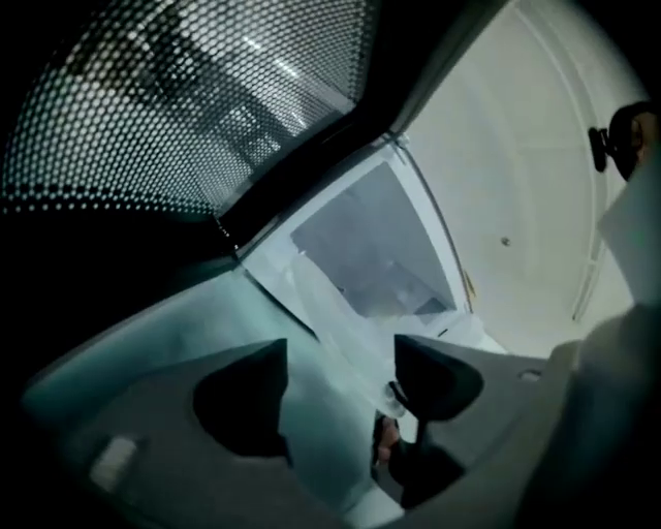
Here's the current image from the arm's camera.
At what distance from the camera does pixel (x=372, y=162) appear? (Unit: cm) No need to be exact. 14 cm.
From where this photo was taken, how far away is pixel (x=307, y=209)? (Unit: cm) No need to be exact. 15 cm.
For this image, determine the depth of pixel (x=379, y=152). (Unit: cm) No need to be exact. 14 cm.
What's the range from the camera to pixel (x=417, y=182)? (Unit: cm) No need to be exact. 16 cm.
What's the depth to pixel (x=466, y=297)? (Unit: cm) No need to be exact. 22 cm.
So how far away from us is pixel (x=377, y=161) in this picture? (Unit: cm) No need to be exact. 14 cm.
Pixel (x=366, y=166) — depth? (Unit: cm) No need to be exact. 15 cm.
